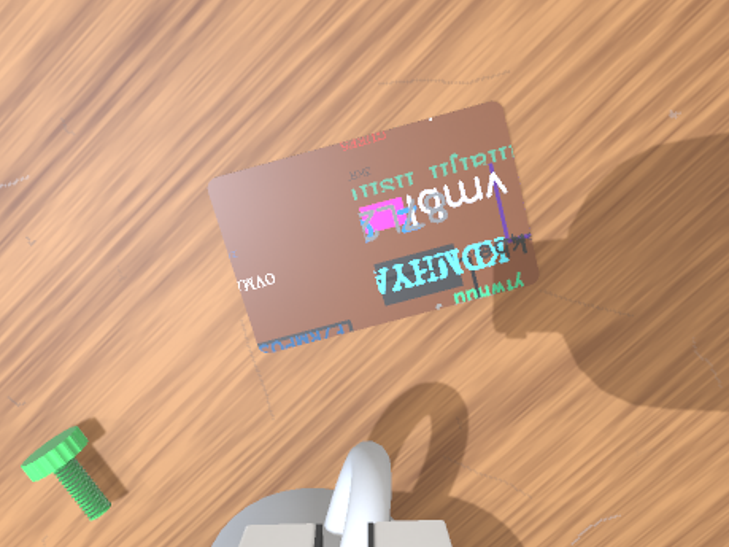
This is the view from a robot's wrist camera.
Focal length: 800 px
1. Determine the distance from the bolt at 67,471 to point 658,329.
7.1 inches
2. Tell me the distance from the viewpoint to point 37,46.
8.7 inches
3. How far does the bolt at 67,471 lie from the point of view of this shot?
9.2 inches
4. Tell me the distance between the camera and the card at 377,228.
9.1 inches
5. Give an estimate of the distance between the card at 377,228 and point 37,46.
4.1 inches
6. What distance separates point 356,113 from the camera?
8.8 inches
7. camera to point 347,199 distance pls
9.0 inches
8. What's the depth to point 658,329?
9.4 inches
